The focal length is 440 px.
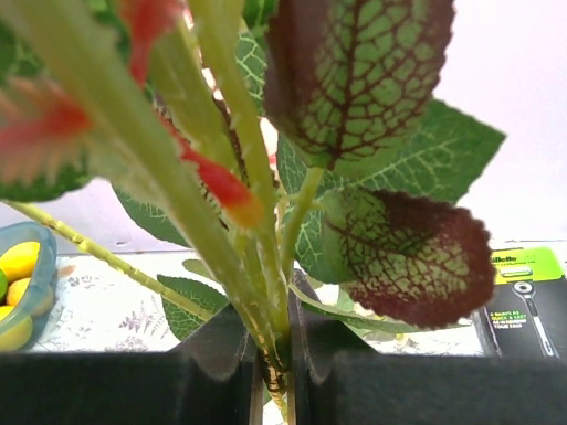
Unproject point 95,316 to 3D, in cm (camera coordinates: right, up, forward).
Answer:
(-28.5, -15.8, 65.1)

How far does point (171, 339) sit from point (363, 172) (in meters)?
0.560

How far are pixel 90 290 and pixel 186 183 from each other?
71.3 cm

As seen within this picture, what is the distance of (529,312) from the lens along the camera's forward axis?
0.456m

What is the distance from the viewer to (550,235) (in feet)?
1.973

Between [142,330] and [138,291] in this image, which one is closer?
[142,330]

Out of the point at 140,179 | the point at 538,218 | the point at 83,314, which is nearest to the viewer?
the point at 140,179

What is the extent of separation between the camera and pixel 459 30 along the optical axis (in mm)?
452

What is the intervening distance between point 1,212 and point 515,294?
81.4 centimetres

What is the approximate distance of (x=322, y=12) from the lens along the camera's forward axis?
0.231 ft

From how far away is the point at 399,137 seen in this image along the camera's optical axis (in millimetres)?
84

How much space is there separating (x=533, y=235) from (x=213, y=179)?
64.7 cm

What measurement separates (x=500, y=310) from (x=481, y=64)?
0.876 ft

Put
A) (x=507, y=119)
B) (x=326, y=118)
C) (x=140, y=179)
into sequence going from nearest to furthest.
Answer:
(x=140, y=179) < (x=326, y=118) < (x=507, y=119)

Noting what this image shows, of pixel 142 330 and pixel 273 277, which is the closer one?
pixel 273 277

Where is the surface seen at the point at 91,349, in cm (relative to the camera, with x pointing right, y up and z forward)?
(-27.3, -19.4, 60.6)

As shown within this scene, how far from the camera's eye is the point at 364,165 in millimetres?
88

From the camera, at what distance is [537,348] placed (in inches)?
16.80

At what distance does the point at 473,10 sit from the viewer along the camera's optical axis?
1.436 feet

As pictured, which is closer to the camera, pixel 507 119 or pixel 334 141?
pixel 334 141

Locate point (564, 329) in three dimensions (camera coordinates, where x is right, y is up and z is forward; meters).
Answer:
(0.285, -0.119, 0.435)

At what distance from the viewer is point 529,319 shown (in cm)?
45.0

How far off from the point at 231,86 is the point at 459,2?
1.468 ft
